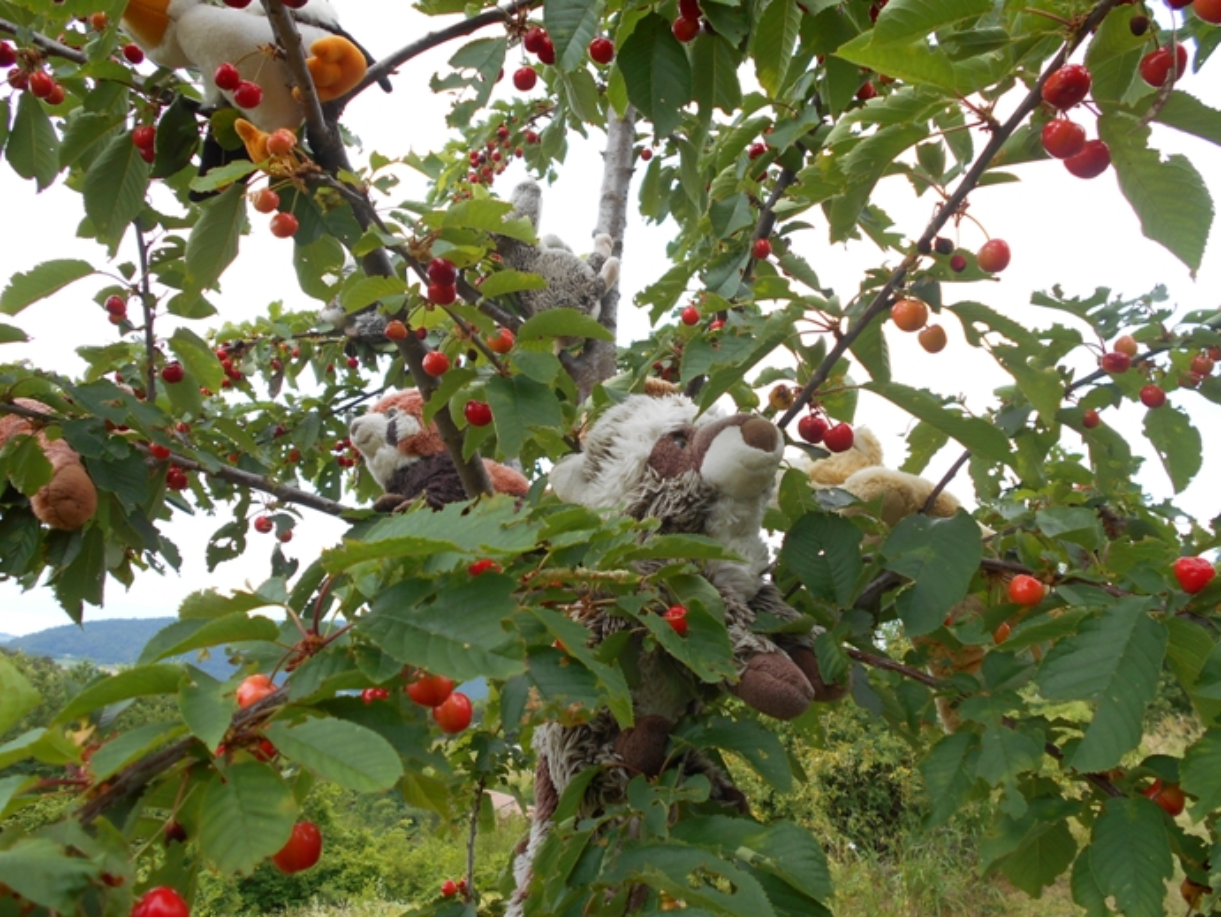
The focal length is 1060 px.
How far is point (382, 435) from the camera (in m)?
0.91
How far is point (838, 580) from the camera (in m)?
0.67
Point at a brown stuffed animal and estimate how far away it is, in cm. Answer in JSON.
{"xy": [416, 456], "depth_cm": 89.9}
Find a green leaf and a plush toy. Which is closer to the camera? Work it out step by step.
Green leaf: pixel (1108, 679), depth ≈ 54.4 cm
Plush toy: pixel (894, 509), depth ≈ 85.2 cm
Compare the depths: 54.4 < 85.2
Closer: green leaf
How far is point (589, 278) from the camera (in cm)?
110.1
